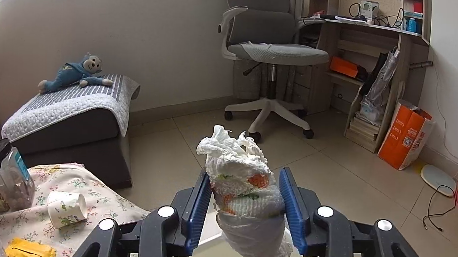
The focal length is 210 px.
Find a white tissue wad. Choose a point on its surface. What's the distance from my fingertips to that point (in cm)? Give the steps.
Where the fingertips would meet: pixel (248, 179), depth ~ 12.9 cm
White tissue wad: pixel (249, 201), depth ~ 9.4 cm
Ahead = object depth - fingertip depth = 9.4 - 12.9 = -3.5 cm
Right of the fingertips ~ 0.0 cm
Down from the fingertips ~ 0.2 cm
Straight-line distance = sqrt(ahead**2 + right**2 + down**2) = sqrt((-3.5)**2 + 0.0**2 + 0.2**2) = 3.5 cm
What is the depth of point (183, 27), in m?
1.138
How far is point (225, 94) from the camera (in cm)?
149.5
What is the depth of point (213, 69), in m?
1.364
